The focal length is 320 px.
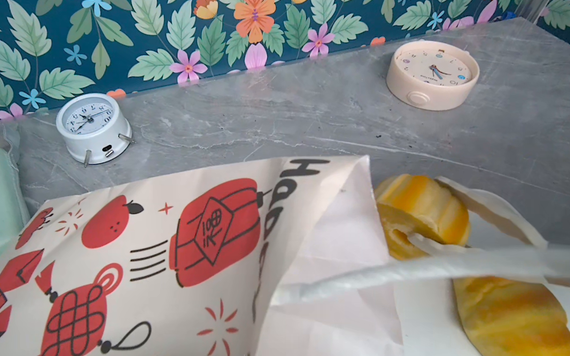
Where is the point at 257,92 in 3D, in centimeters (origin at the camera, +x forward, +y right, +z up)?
(52.0, -4.9, 12.9)

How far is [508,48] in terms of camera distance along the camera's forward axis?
0.634 meters

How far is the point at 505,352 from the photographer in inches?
10.46

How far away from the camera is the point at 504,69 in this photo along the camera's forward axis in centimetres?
59.1

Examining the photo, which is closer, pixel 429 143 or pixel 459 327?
pixel 459 327

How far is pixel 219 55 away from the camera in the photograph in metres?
0.555

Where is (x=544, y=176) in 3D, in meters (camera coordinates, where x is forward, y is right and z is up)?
(0.435, 0.324, 0.000)

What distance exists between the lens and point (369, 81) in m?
0.553

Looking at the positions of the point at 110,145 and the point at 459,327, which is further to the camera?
the point at 110,145

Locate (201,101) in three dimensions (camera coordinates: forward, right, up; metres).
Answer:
(0.498, -0.137, 0.114)

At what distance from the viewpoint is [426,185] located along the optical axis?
0.913ft

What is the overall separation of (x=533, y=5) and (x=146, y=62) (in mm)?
787

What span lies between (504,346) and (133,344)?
0.285 meters

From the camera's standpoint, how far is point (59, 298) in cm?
15.7

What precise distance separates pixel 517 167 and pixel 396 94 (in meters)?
0.188

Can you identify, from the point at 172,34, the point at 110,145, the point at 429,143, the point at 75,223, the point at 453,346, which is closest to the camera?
the point at 75,223

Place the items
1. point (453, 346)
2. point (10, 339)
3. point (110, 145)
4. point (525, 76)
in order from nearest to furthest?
1. point (10, 339)
2. point (453, 346)
3. point (110, 145)
4. point (525, 76)

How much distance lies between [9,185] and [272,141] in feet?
1.059

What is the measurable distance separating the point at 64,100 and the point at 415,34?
2.211 feet

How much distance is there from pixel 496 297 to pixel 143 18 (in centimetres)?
54.1

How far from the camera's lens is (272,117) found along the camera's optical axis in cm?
48.1

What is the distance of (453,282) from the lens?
0.317m

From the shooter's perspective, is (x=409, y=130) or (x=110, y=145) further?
(x=409, y=130)
